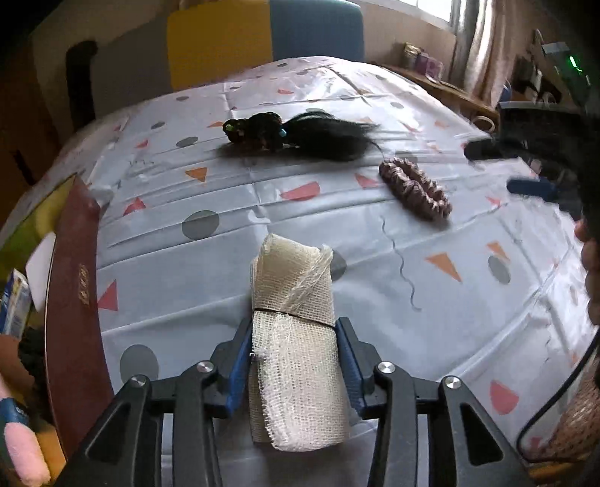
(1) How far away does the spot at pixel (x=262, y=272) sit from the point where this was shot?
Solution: Maybe 4.4 inches.
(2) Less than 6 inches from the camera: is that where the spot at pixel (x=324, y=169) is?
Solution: No.
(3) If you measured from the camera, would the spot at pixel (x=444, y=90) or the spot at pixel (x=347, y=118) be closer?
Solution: The spot at pixel (x=347, y=118) is the nearer one.
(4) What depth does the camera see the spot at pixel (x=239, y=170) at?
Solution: Estimated at 8.6 inches.
